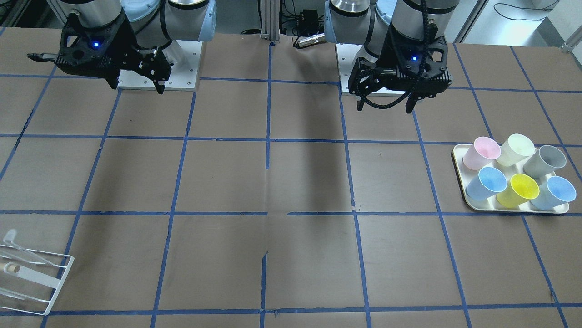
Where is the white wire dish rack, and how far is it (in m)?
(16, 270), 0.597 m
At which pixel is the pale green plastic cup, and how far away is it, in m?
(518, 147), 0.936 m
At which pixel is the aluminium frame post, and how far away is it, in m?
(269, 9), 1.089 m
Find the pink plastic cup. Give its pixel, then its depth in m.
(484, 149), 0.936 m
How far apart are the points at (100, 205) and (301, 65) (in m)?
0.771
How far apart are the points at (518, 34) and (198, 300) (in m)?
3.096
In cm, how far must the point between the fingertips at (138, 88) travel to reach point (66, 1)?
21.8
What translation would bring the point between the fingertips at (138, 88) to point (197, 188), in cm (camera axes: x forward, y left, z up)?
25.4, -4.0, -21.6
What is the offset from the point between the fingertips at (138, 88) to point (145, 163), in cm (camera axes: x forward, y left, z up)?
28.5, 11.7, -14.7
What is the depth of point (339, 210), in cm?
86.9
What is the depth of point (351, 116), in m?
1.034
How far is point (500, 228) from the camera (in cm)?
86.6
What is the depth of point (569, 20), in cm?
229.7
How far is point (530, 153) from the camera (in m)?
0.908
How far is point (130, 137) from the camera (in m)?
0.952
